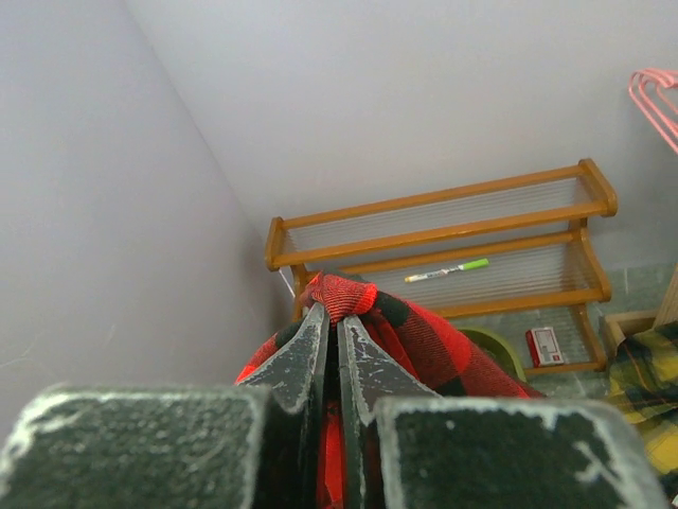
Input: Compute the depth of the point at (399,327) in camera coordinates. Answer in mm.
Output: The point at (399,327) sits about 140 mm away.
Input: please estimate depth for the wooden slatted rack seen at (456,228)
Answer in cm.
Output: The camera is 58.9 cm from the wooden slatted rack seen at (456,228).
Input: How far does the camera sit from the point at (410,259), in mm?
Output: Estimated at 739 mm.
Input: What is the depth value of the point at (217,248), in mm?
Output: About 610 mm.
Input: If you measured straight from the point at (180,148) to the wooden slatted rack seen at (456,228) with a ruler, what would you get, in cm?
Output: approx 39.7 cm
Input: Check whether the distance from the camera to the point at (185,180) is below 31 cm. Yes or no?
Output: No
